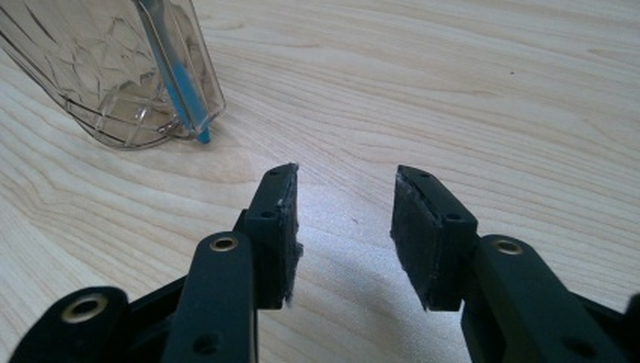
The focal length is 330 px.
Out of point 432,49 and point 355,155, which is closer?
point 355,155

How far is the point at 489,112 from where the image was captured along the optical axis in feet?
0.569

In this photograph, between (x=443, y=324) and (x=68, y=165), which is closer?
(x=443, y=324)

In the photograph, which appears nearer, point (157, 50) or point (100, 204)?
point (157, 50)

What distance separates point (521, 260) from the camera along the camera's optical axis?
65 mm

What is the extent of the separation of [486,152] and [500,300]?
0.117 metres

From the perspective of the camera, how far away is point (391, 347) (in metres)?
0.114

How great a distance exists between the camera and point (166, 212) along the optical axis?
154 millimetres

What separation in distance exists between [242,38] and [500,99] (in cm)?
17.3

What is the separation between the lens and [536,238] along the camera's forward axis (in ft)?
0.436

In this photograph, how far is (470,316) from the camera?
0.071 m

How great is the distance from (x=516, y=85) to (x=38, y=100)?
11.66 inches

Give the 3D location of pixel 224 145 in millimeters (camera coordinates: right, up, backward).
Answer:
(-51, 19, -175)

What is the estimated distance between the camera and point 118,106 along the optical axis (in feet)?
0.498

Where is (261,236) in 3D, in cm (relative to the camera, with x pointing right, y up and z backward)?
(-1.3, -1.3, -7.5)

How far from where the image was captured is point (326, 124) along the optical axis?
0.178m

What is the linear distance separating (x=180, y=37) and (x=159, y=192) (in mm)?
77
